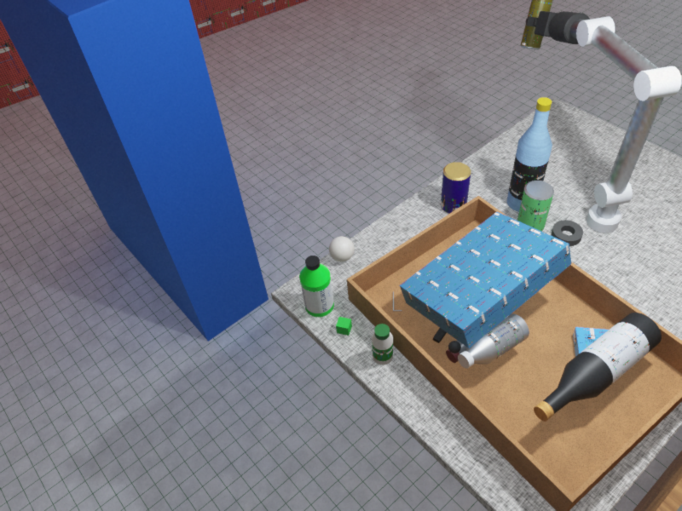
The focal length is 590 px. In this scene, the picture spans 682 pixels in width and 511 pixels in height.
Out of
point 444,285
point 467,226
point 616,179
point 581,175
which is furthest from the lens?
point 581,175

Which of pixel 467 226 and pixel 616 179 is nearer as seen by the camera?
pixel 616 179

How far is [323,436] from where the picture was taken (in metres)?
2.059

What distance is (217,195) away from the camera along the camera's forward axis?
194.7 centimetres

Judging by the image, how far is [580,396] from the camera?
41.72 inches

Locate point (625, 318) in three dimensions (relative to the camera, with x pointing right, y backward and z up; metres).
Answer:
(0.553, -1.155, -0.124)

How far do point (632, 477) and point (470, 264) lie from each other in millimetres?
481

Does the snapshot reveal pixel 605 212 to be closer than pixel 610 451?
No

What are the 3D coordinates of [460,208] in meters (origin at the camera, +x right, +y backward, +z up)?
(0.283, -1.404, 0.112)

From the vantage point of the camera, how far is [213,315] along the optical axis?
227.9cm

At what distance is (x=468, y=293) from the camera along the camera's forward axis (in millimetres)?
1160

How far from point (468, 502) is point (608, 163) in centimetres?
111.5

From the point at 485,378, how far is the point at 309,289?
15.71 inches

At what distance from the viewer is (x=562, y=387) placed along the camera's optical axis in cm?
106.3

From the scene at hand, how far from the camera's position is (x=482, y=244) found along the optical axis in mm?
1255

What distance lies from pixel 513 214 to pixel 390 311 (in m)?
0.430

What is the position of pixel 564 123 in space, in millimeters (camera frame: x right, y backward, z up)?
(643, -1705, 381)

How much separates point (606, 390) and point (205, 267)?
4.564 feet

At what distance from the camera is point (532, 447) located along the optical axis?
1089mm

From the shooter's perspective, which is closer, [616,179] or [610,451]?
[610,451]

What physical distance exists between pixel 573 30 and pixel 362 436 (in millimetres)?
1409

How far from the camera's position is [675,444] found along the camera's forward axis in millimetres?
1958

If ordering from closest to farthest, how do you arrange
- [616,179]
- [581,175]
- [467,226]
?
[616,179]
[467,226]
[581,175]
